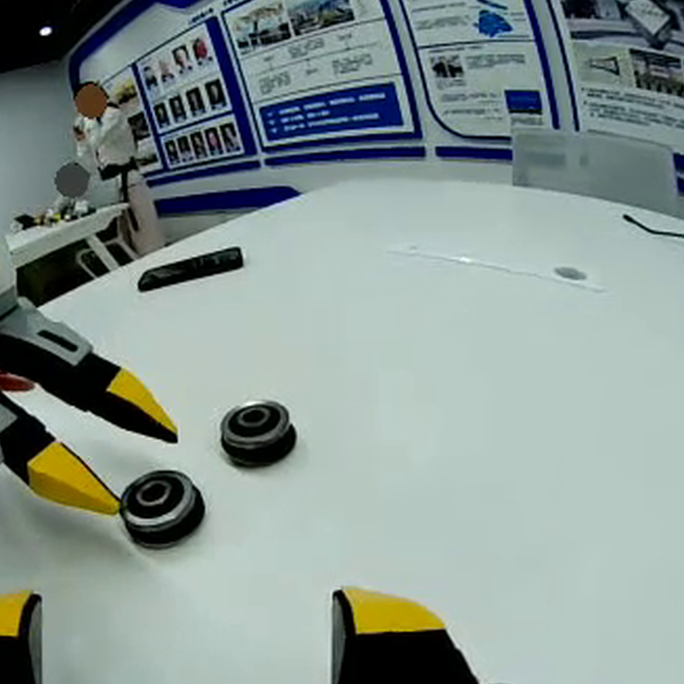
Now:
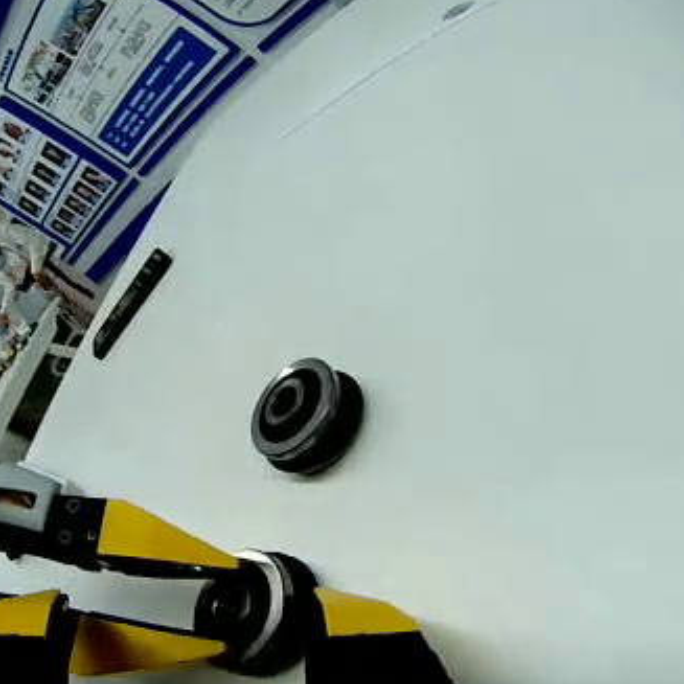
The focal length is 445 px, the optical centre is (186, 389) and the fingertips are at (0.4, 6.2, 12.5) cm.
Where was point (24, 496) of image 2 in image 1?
[67, 344]
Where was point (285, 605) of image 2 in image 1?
[179, 516]
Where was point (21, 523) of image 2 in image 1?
[63, 357]
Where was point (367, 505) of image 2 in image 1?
[255, 497]
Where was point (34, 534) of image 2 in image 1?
[66, 367]
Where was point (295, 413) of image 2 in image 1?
[255, 426]
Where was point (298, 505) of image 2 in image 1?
[219, 472]
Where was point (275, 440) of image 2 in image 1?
[233, 431]
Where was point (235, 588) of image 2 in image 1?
[163, 486]
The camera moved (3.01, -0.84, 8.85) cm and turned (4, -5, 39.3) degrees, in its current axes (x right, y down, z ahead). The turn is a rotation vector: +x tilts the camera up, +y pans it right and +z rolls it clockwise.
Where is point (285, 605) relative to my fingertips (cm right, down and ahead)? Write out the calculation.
Match in image 1: (179, 516)
Lens distortion: too large to triangulate
Depth by eye ~ 11.6 cm
Right of the camera ~ 2.9 cm
Down from the camera ~ 6.3 cm
Offset = (right, down, depth) - fingertips = (2.9, 6.3, 11.6) - (0.4, 6.2, 12.5) = (2.5, 0.1, -0.9) cm
Would the fingertips close on that exact spot? maybe
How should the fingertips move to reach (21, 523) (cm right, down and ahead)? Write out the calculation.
Match in image 1: (63, 357)
Lens distortion: too large to triangulate
Depth by eye ~ 14.8 cm
Right of the camera ~ -5.9 cm
Down from the camera ~ 4.9 cm
Offset = (right, down, depth) - fingertips = (-5.9, 4.9, 14.8) - (0.4, 6.2, 12.5) = (-6.3, -1.3, 2.3) cm
Would the fingertips close on that exact spot? no
